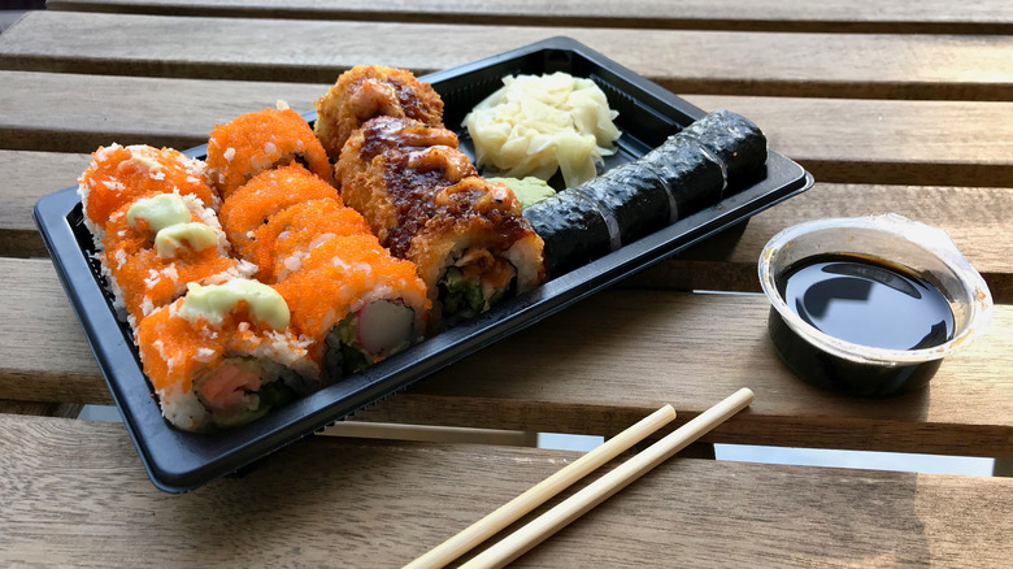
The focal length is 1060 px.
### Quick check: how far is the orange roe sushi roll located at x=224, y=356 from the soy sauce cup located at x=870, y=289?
~19 centimetres

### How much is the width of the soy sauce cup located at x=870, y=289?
~7 centimetres

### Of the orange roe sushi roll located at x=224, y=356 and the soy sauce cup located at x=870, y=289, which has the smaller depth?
the orange roe sushi roll

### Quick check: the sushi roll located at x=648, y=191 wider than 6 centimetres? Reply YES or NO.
NO

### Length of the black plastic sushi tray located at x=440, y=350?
~21 centimetres

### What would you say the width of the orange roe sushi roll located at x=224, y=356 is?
~4 centimetres

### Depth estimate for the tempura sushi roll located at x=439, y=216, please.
~31 centimetres

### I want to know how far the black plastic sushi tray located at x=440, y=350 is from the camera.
~30 centimetres

